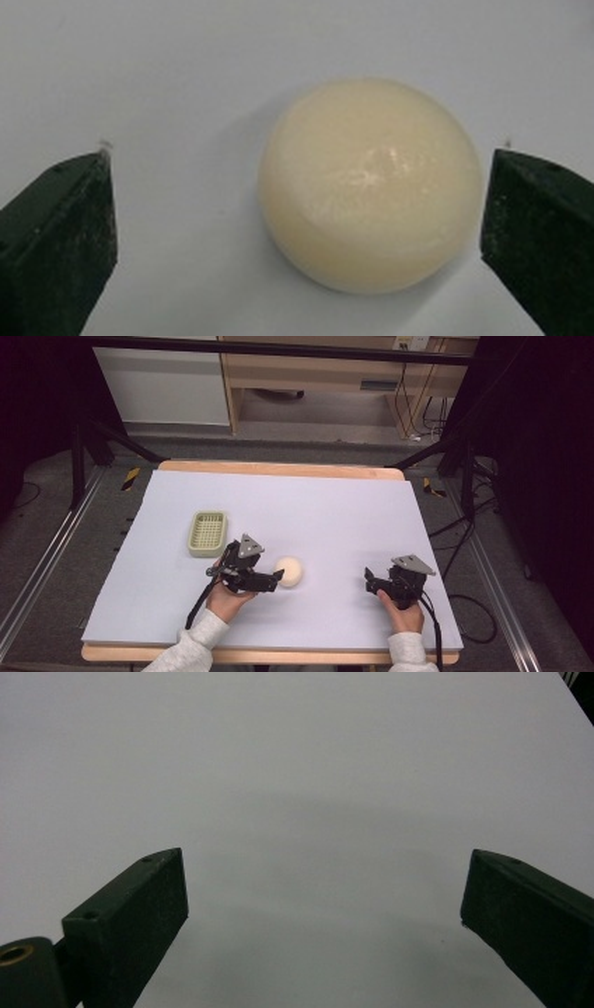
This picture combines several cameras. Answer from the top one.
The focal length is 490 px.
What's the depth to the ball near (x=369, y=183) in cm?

14.2

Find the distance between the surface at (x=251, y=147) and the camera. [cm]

18.3

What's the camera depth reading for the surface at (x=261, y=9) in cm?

22.1

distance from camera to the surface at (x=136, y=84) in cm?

19.0

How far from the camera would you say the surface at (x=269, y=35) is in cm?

21.4

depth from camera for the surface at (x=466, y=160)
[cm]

15.1

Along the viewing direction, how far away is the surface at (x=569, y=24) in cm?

24.4

